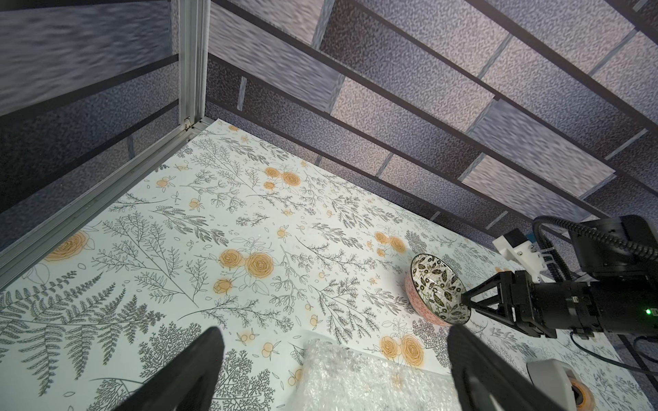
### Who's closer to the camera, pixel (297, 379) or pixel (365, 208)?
Pixel (297, 379)

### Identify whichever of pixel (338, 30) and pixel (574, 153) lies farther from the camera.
Pixel (574, 153)

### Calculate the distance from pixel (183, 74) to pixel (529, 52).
25 inches

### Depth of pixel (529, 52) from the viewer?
16 inches

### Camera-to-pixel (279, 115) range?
20 inches

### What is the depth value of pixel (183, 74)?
18 inches

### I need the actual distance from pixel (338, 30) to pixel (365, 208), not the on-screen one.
13 inches

